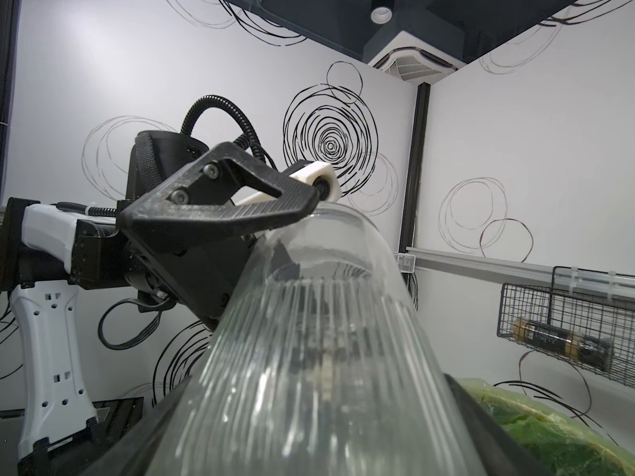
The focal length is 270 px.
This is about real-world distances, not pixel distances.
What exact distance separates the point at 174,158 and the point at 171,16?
0.63 metres

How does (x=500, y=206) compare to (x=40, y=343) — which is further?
(x=500, y=206)

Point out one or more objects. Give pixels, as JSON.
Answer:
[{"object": "glass", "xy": [314, 350]}]

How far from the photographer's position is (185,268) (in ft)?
0.45

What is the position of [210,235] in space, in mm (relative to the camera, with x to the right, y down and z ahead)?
(-45, -1, 112)

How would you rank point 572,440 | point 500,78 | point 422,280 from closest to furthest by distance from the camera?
point 572,440, point 500,78, point 422,280

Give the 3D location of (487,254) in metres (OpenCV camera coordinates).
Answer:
(0.431, 0.040, 0.679)

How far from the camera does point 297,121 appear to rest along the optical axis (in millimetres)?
749

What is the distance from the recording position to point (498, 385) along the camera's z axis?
2.085 ft

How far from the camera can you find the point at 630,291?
42.4 cm

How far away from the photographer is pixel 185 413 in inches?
2.37

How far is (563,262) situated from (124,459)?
0.72 m

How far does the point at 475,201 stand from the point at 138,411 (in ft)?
3.13

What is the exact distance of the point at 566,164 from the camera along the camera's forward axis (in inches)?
21.43

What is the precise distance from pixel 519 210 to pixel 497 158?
0.14 metres

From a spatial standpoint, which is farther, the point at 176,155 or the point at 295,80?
the point at 295,80

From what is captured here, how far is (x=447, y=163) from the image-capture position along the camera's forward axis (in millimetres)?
810

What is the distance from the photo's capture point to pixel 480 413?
76mm
